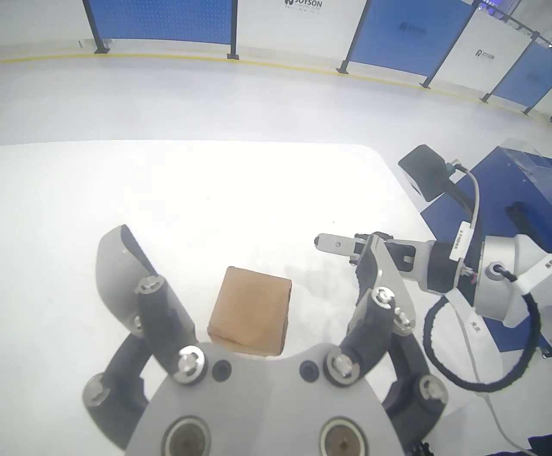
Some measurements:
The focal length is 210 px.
Question: Which is closer to the camera if you compare pixel (346, 131) and the small brown carton at (249, 315)?
Answer: small brown carton at (249, 315)

Question: Depth reading at pixel (123, 31), in metres? Just the number.
Answer: 2.10

Question: farther from camera: pixel (234, 10) or pixel (396, 89)?
Answer: pixel (396, 89)

Question: What depth does the camera see pixel (176, 22) at, in metres? Just the number.
Answer: 2.12

Question: Camera-wise, pixel (286, 268) or pixel (404, 11), which is closer?
Answer: pixel (286, 268)

Question: What's the length of the vector from the small brown carton at (249, 315) to pixel (396, 89), in metres? Just the number.
Answer: 3.68

